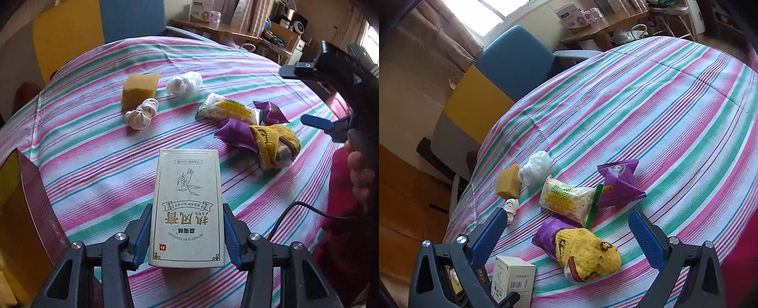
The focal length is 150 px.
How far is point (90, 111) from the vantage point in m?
0.22

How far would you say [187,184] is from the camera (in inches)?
4.09

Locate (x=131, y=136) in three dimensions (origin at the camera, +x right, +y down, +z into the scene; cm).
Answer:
(-7.9, -2.6, 20.0)

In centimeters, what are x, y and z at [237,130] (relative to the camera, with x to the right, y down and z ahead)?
(6.0, -2.9, 18.3)

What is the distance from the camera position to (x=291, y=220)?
0.15 metres

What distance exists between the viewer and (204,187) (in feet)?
0.34

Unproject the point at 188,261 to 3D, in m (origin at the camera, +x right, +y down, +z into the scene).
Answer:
(0.000, 0.065, 0.077)

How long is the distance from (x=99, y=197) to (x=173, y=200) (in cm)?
10.3

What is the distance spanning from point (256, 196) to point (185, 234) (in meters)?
0.12

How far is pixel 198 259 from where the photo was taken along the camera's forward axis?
0.257 ft

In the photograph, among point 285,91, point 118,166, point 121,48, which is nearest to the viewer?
point 118,166

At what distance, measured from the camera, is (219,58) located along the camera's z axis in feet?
1.33

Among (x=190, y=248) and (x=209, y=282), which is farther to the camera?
(x=209, y=282)

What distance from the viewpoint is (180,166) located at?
0.11 metres

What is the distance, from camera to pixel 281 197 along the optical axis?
17.3 centimetres

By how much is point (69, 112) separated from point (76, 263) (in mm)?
272

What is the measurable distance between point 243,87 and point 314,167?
0.769 feet

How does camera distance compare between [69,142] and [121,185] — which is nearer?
[121,185]

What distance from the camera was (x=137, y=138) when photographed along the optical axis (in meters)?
0.20

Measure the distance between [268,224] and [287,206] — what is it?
42mm

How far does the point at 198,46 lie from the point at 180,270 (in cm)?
54.3

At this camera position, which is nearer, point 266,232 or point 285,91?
point 266,232

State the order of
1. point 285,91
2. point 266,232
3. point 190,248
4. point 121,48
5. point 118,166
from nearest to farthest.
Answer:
point 190,248 < point 266,232 < point 118,166 < point 121,48 < point 285,91
